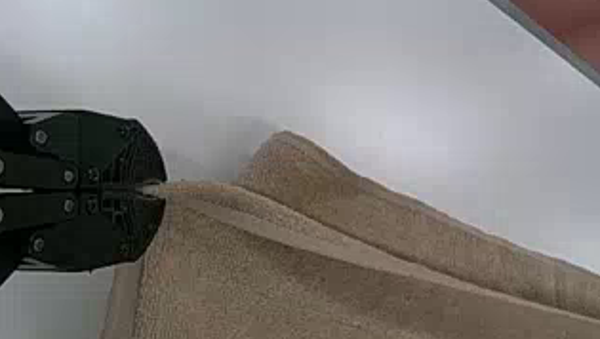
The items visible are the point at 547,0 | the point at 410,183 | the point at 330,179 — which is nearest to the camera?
the point at 330,179

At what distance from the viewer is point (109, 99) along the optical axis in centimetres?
25.0

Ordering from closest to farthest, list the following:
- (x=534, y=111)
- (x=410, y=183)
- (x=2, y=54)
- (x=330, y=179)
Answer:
(x=2, y=54) → (x=330, y=179) → (x=410, y=183) → (x=534, y=111)

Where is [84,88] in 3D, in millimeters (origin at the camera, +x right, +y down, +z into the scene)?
(-127, -48, 245)

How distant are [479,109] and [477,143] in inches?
1.59

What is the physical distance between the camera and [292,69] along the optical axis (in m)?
0.322

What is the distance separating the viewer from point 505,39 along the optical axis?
48.3 centimetres

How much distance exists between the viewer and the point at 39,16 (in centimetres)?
24.6

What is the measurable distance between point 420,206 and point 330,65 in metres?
0.137

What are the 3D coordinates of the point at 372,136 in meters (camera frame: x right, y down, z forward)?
(0.060, -0.027, 0.342)

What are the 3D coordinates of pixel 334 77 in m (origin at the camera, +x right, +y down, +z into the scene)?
(0.028, -0.075, 0.341)

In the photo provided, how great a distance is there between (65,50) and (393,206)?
247 millimetres

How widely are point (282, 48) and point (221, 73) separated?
5.9 cm

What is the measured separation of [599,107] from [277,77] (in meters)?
0.480

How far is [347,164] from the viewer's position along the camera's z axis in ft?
1.055

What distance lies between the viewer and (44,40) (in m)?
0.243

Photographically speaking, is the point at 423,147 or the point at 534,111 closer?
the point at 423,147

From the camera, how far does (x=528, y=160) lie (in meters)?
0.441

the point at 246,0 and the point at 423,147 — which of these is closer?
the point at 246,0

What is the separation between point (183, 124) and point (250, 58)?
7.6 cm

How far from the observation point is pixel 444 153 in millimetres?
379

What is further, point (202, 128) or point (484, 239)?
point (484, 239)

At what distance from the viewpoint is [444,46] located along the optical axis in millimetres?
423
